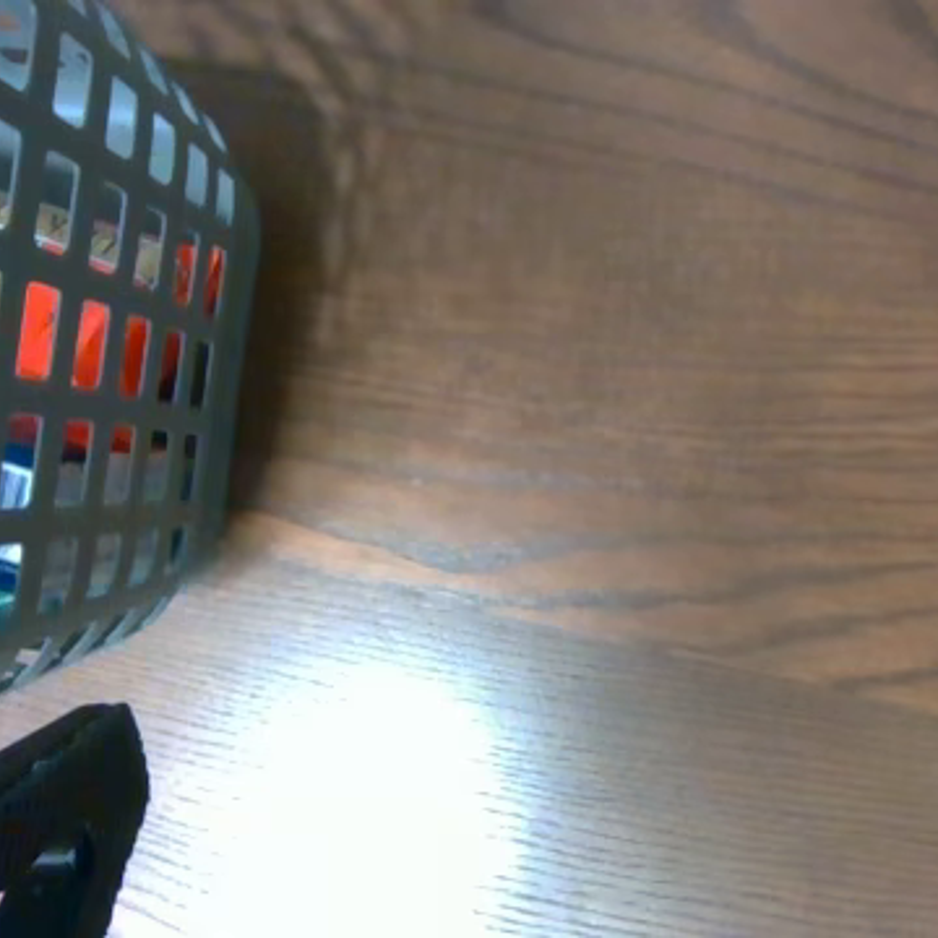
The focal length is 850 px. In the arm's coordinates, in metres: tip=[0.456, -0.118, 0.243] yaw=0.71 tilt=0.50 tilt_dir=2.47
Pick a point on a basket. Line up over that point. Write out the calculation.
Basket: pixel (16, 209)
Going straight down, the gripper lands at: (662, 588)
Offset right in the picture ≈ -0.161 m
Offset up in the picture ≈ 0.106 m
Picture right, in the arm's axes = (cos(yaw), sin(yaw)) = (cos(0.71), sin(0.71)) = (0.758, 0.652)
Picture up, in the arm's axes = (-sin(yaw), cos(yaw)) = (-0.652, 0.758)
Move = offset right × picture right + offset up × picture up = -0.161 × (0.758, 0.652) + 0.106 × (-0.652, 0.758) = (-0.191, -0.025) m
Goal = tip + move = (0.456, -0.118) + (-0.191, -0.025) = (0.265, -0.143) m
Length of the move = √((-0.191)² + (-0.025)²) = 0.193 m
Lined up before the move (within 0.02 m)? 0.193 ≥ 0.02, so no
